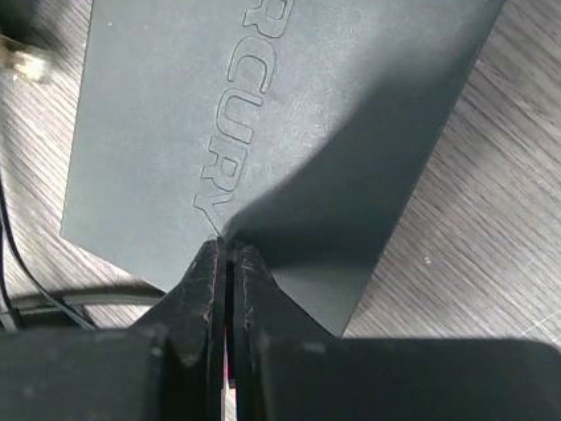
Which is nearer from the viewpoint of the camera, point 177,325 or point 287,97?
point 177,325

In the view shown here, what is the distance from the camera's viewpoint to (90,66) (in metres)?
0.142

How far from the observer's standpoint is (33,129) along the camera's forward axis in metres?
0.192

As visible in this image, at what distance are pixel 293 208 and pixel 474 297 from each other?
2.54 inches

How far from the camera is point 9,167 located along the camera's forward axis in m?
0.203

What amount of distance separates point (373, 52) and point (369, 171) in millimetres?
29

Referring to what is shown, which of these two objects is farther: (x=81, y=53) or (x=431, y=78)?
(x=81, y=53)

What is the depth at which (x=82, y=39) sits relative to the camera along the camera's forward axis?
0.562ft

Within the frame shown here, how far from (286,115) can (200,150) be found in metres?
0.027

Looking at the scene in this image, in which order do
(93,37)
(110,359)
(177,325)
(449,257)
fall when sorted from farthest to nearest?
(449,257) > (93,37) > (177,325) > (110,359)

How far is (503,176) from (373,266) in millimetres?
44

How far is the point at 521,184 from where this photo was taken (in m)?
0.145

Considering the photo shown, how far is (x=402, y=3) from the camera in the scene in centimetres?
11.7

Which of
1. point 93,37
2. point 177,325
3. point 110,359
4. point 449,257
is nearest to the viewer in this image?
point 110,359

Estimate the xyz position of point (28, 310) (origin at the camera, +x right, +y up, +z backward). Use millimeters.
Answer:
(-111, -44, -221)

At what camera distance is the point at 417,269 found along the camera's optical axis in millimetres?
164

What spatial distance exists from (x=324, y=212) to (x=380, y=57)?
0.042m

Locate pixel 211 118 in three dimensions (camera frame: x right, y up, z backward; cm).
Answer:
(-1.9, 2.5, -13.9)

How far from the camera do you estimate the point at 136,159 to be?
0.490 feet

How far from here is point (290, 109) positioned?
0.433 feet

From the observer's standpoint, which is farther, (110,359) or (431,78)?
(431,78)

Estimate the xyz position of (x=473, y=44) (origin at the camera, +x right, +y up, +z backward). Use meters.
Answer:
(0.043, 0.037, -0.117)

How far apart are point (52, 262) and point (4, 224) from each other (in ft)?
0.084
